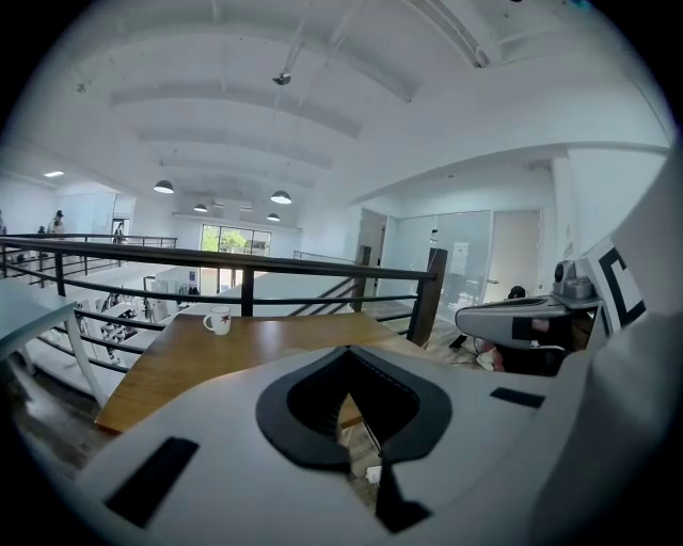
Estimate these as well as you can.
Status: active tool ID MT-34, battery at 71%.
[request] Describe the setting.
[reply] An upper level of a bright, white-walled indoor space
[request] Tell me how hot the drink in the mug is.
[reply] I can't tell the temperature of anything in the mug from a photo.
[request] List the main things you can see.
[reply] I can see a mug, a wooden table, a dark railing, hanging lamps, a window and part of a white and black gripper.
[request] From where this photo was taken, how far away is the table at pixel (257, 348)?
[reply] 49 centimeters.
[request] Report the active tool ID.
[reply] The active tool ID is MT-34.
